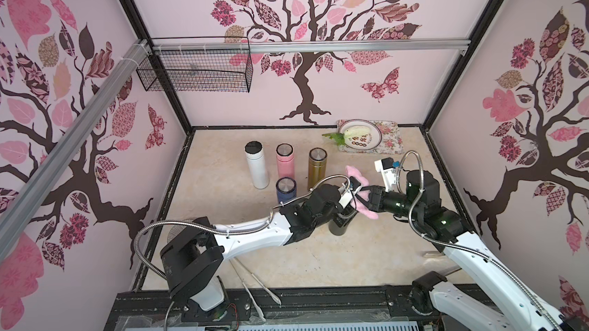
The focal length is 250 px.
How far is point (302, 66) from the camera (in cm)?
104.1
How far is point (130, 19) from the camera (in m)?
0.83
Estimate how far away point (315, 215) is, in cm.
59.8
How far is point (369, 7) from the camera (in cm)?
86.5
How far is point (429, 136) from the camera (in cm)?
126.0
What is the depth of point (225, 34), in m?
0.93
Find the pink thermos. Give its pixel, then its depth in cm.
(284, 151), 86.2 cm
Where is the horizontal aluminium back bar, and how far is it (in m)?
(159, 47), 0.917 m
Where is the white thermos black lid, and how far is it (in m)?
(254, 151), 0.848 m
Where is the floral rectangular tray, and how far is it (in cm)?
(390, 142), 117.5 cm
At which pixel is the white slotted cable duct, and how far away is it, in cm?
(406, 329), 71.6 cm
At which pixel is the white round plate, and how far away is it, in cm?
(376, 132), 118.5 cm
